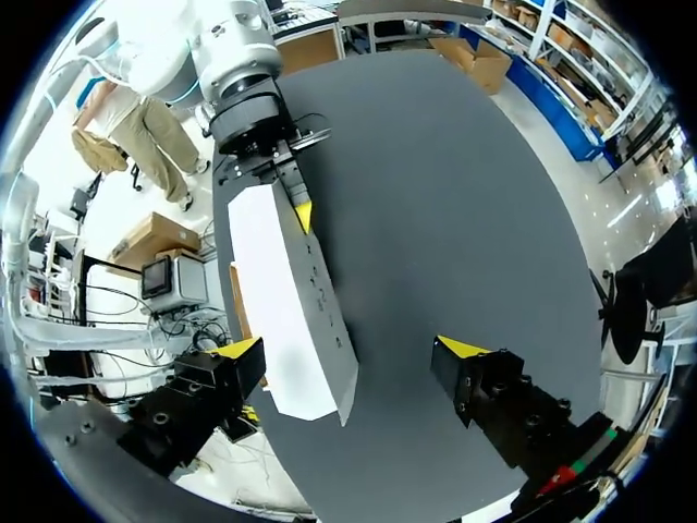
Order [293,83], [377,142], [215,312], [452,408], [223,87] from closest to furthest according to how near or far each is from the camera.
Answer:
[223,87] → [452,408] → [377,142] → [293,83] → [215,312]

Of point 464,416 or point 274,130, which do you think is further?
point 274,130

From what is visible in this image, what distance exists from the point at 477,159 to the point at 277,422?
583mm

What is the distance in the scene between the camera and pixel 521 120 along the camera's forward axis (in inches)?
48.07

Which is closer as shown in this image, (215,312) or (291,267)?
(291,267)

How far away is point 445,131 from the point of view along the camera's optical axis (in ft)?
1.24

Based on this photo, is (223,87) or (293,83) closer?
(223,87)

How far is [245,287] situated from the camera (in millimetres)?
155

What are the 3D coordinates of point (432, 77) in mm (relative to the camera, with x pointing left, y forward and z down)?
(-212, 423, -476)

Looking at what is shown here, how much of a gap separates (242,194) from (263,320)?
0.11 metres

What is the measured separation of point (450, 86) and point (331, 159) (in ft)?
1.26

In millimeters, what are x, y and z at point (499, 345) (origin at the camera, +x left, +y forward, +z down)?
(-227, 281, 129)

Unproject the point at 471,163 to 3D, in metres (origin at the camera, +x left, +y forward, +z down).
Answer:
(-0.221, 0.354, -0.181)

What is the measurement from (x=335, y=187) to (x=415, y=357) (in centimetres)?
29.4

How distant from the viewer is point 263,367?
103 mm

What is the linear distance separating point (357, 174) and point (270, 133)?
21.3cm

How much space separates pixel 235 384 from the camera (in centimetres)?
7.2

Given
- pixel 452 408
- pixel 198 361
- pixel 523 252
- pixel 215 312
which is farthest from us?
pixel 215 312

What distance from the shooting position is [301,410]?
0.13 meters

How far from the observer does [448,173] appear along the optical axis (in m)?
0.35

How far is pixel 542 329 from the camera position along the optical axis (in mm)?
274

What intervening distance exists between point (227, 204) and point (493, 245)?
48.5 cm

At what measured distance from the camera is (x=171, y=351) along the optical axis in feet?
2.76
